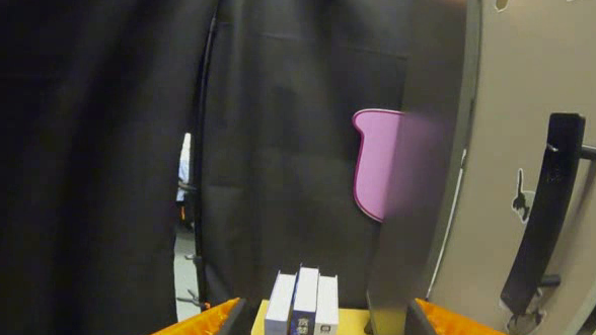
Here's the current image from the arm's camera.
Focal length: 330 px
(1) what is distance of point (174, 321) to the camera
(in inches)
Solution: 26.9 in.
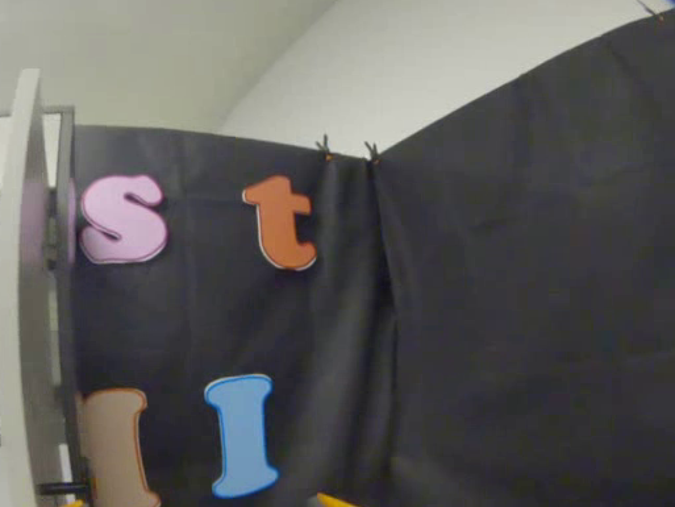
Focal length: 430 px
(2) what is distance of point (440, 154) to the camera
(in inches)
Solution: 45.4 in.
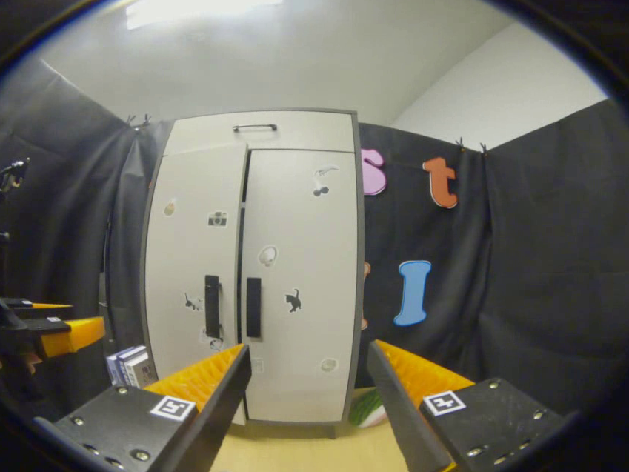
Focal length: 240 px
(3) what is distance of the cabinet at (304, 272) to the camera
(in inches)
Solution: 20.1 in.
